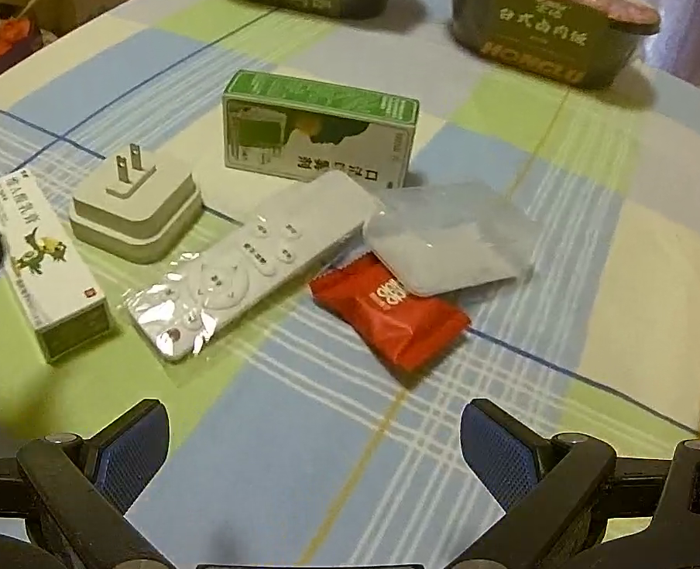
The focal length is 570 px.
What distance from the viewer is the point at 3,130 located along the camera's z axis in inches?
14.27

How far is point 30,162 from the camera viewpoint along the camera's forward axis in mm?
341

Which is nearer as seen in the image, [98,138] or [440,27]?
[98,138]

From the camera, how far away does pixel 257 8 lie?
1.701ft

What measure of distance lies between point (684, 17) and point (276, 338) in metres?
1.400

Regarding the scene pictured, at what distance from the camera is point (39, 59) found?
1.412ft

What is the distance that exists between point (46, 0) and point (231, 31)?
78.2cm

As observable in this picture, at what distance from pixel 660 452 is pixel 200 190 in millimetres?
290

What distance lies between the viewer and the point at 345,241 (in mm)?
312

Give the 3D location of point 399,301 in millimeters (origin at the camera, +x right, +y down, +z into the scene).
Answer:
(24, 8, 278)

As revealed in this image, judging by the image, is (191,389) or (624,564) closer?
(624,564)

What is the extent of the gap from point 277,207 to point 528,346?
15.2 cm

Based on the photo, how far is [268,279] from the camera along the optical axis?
28.4 cm

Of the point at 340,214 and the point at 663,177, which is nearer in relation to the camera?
the point at 340,214

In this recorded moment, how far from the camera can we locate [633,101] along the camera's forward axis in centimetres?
48.7

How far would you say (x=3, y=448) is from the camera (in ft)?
0.708

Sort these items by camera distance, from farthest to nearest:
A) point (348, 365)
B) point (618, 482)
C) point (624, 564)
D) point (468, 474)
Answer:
point (348, 365) > point (468, 474) > point (618, 482) > point (624, 564)

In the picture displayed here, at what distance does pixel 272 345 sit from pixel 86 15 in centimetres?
109.6

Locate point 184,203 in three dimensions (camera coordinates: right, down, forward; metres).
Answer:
(-0.092, -0.045, 0.312)

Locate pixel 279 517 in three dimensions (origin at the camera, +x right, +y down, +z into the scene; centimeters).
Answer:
(-2.7, 9.4, 21.8)

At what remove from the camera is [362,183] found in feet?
1.150

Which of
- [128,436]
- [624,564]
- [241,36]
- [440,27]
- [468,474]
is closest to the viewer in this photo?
[624,564]

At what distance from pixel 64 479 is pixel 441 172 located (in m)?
0.334
